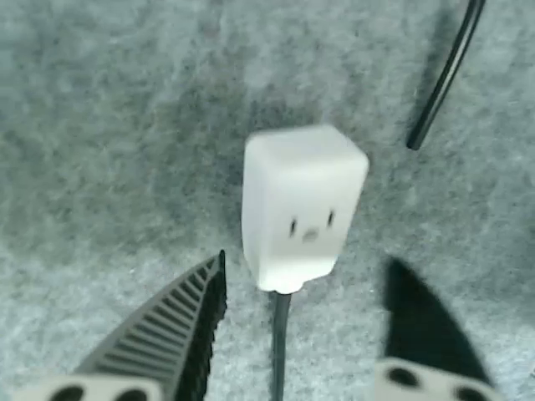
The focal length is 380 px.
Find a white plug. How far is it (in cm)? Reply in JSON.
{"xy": [305, 173], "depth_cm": 9.6}
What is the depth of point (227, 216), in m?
0.131
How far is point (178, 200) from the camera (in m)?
0.124
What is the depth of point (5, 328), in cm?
13.0
